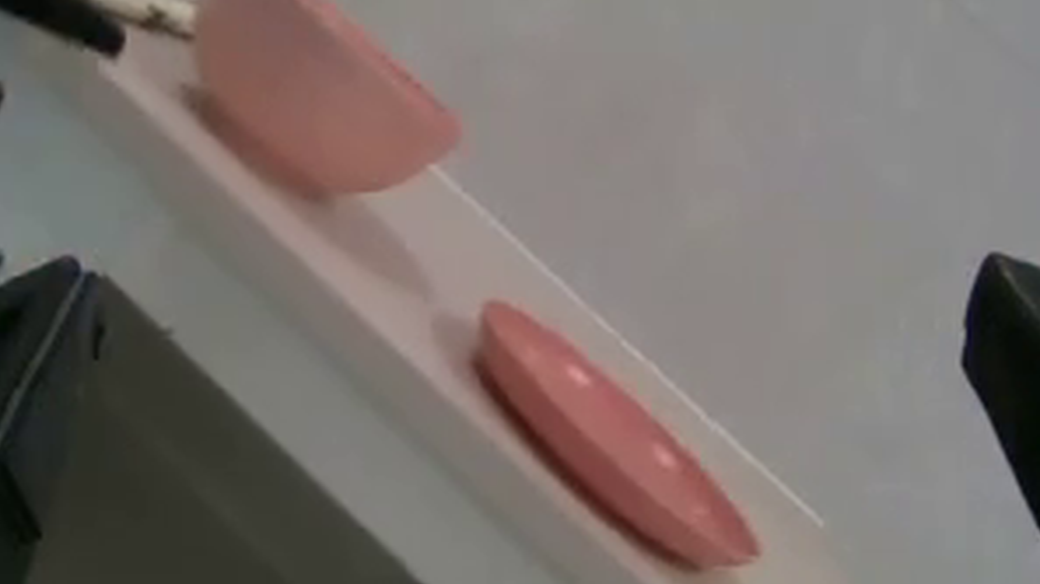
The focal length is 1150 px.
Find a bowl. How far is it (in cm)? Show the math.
Position in the image: (316, 106)
Opposite edges: (201, 1), (402, 180)
Size in pixels = √((402 − 201)² + (180 − 1)²) = 269 px
Physical size ≈ 12.9 cm
Distance = focal length × physical size ÷ size in pixels = 1150 × 12.9 ÷ 269 = 55.1 cm
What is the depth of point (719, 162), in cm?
102.4
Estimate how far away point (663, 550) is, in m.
0.499
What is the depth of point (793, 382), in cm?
101.9
